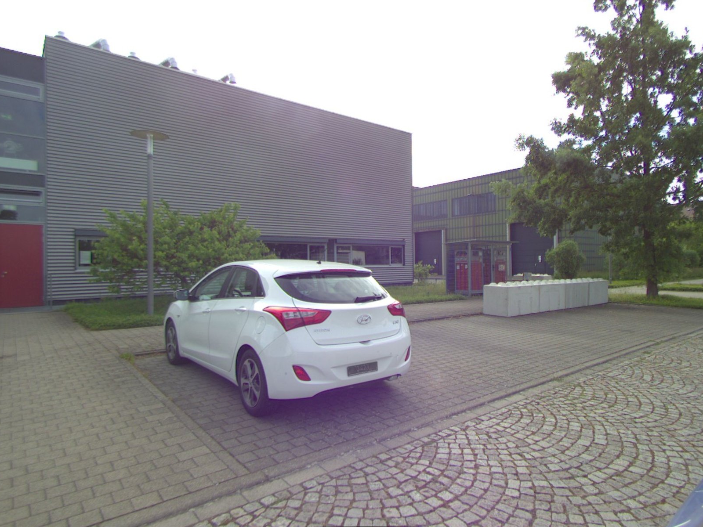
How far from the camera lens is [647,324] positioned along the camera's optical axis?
9783 mm

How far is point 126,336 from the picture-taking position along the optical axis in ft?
26.7

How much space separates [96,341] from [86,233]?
9.14 metres

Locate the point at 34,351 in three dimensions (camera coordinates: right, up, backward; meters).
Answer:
(-4.92, -1.31, -7.01)

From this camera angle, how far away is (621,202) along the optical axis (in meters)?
16.1

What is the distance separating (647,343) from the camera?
7524 mm

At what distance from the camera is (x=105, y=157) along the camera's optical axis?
51.2 ft

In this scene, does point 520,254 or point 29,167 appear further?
point 520,254

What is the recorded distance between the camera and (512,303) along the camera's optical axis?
11625 millimetres

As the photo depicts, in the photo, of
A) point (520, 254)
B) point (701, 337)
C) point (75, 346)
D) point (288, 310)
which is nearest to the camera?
point (288, 310)

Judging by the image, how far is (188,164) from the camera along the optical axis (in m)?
17.3

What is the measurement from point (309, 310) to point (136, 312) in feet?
27.9

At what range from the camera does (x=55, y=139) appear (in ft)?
48.5

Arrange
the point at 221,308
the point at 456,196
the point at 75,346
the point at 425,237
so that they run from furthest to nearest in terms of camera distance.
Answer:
1. the point at 425,237
2. the point at 456,196
3. the point at 75,346
4. the point at 221,308

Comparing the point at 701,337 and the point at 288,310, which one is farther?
the point at 701,337

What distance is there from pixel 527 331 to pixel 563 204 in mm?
8804

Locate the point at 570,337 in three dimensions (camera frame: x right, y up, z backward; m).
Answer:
(4.20, -1.36, -8.20)

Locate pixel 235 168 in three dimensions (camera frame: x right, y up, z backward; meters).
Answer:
(-4.82, 3.84, -18.46)

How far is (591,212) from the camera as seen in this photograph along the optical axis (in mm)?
14486

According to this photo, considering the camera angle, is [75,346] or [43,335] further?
[43,335]

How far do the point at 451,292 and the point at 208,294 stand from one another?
468 inches

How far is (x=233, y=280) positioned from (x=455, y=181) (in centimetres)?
4499

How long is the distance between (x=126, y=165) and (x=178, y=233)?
4.07m
